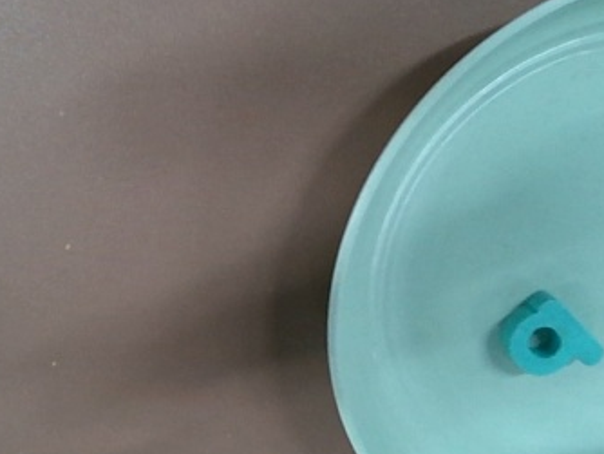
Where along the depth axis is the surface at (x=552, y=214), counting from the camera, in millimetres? Looks like 231 mm.
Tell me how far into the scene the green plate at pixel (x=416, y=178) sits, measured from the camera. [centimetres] Close to 21.3 cm.
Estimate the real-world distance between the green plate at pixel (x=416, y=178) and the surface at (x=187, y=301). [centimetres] I get 8.2 cm.
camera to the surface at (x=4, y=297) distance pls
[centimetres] It's roughly 21.4 cm from the lens.
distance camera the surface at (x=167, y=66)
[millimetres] Depth: 204 mm.
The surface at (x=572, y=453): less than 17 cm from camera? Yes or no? no
